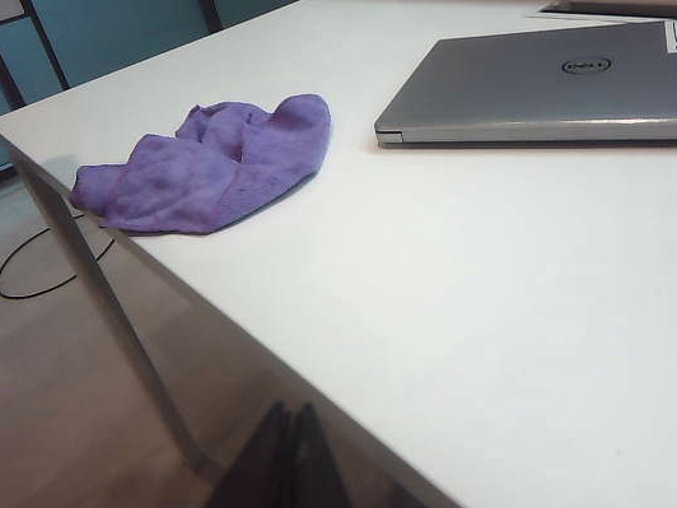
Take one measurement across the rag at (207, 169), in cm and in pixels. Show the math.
Physical size ≈ 23.0 cm
Edge pixels: (100, 226), (328, 106)
Size in the image = sqrt((328 - 100)^2 + (226 - 106)^2) = 258 px
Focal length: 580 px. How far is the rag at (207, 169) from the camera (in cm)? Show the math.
Distance = focal length * physical size / size in the image = 580 * 23.0 / 258 = 51.7 cm
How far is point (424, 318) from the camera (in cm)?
31.2
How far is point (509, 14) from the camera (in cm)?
75.1
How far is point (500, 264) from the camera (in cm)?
33.7
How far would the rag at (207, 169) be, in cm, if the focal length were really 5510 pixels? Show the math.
Distance = focal length * physical size / size in the image = 5510 * 23.0 / 258 = 491.2 cm
